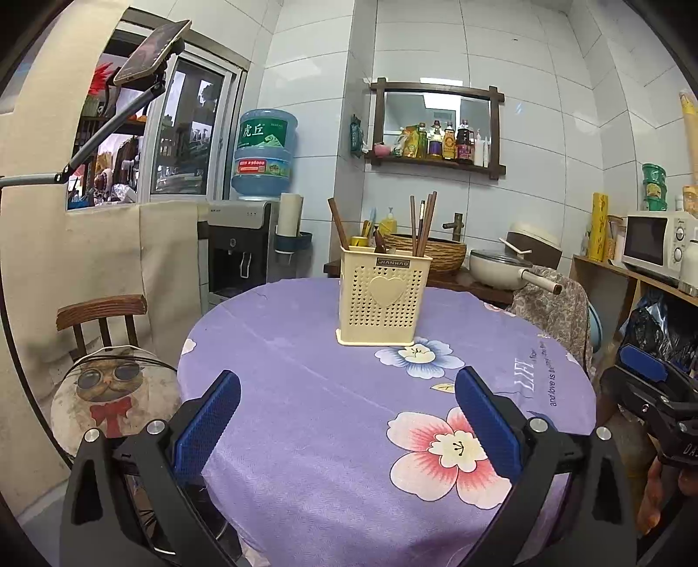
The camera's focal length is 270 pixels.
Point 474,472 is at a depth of 7.4 inches.
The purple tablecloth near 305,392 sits 12.0 inches from the camera.
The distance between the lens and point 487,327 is 20.9 inches.
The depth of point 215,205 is 38.4 inches.
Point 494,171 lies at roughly 44.5 inches from the camera.
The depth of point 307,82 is 39.2 inches.
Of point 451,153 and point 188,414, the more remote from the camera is point 451,153.
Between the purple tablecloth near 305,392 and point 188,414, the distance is 9.6 inches.
